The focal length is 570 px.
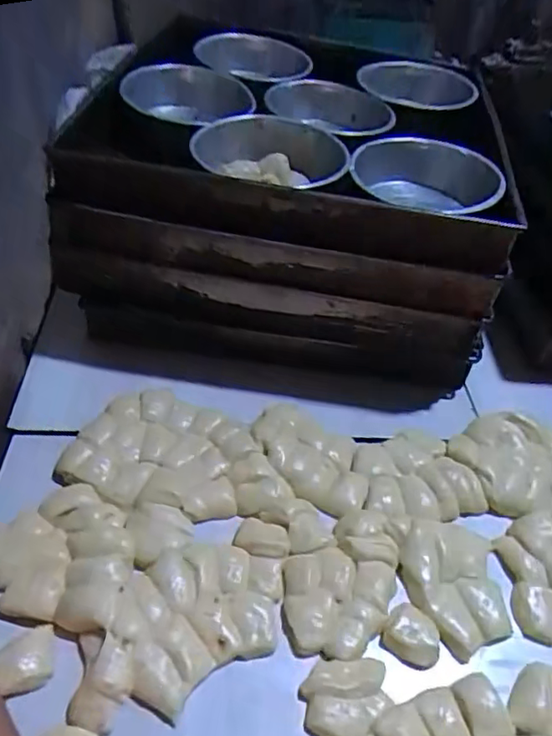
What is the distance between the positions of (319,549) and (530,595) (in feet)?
0.594

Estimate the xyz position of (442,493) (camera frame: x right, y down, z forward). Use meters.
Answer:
(0.159, 0.120, 0.546)

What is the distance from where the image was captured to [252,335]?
63.0 cm

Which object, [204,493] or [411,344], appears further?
[411,344]

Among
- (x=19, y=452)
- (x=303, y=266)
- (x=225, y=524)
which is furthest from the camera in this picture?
(x=19, y=452)

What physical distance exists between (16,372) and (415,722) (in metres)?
1.292

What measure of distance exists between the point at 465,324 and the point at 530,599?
26.4cm

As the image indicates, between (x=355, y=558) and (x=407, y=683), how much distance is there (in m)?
0.099

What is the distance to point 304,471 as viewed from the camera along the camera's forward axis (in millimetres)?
544

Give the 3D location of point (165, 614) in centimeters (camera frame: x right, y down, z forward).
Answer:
(-8.5, 18.9, 43.8)

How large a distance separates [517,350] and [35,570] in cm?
51.9

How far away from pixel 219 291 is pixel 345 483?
232 mm

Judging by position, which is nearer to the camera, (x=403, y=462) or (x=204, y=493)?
(x=204, y=493)

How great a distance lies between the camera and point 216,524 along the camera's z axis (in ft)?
1.664

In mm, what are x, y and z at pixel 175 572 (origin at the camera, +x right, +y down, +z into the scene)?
(-82, 166, 463)

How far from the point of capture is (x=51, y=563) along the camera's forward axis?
45.8 centimetres

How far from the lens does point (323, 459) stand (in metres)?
0.551

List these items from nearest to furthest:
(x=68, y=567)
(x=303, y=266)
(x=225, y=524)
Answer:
(x=68, y=567) < (x=225, y=524) < (x=303, y=266)

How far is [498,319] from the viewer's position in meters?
0.591

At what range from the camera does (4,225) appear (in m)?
1.332

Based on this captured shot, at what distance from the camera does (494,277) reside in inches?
21.59

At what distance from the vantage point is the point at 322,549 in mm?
490
